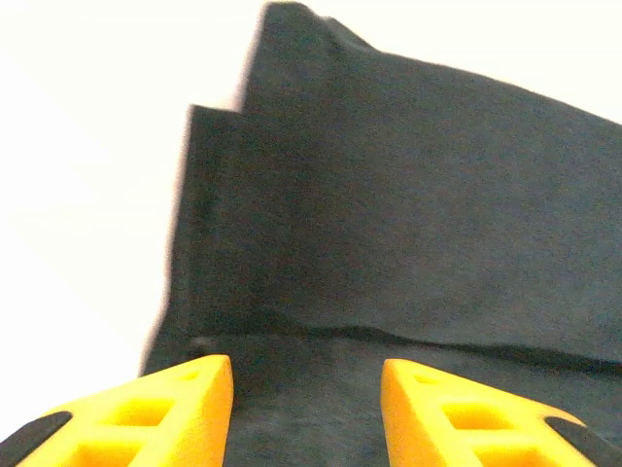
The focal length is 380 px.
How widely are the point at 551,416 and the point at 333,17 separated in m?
0.13

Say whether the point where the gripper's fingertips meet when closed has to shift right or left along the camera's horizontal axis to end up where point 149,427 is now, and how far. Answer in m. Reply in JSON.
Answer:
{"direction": "left", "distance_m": 0.026}

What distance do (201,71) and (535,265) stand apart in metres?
0.14

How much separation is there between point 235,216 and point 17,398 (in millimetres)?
82

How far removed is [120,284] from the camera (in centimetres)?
11.5

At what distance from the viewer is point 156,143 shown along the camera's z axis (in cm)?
11.7

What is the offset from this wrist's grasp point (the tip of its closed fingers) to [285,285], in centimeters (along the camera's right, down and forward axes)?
(-0.7, -1.8, 3.3)

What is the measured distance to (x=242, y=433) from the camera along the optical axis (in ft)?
0.39

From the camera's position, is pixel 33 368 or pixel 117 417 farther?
pixel 33 368

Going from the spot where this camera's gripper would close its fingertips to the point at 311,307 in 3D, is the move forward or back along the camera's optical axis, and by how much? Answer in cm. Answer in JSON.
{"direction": "forward", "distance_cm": 3.3}

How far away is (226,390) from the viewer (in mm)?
89

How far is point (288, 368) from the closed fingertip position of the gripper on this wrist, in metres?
0.03

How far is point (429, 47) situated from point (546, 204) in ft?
0.25

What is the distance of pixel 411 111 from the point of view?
0.438 feet

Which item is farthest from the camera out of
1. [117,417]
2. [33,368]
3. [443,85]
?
[443,85]

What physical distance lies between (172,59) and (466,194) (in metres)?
0.11

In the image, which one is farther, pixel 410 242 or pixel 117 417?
pixel 410 242

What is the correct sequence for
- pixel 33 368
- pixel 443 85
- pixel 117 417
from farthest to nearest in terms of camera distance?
1. pixel 443 85
2. pixel 33 368
3. pixel 117 417

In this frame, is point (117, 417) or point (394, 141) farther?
point (394, 141)

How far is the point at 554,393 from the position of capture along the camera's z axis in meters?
0.15

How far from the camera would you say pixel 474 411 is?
7.2 cm

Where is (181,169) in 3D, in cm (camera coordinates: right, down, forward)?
(-3.8, -2.1, 11.7)

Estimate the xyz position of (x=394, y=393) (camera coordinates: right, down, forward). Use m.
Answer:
(0.019, 0.034, 0.083)

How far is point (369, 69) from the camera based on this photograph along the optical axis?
0.13 m

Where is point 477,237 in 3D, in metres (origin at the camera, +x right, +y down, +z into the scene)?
(0.064, 0.000, 0.140)

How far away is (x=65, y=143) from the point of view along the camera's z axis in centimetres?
11.1

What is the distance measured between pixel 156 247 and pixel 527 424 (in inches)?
4.04
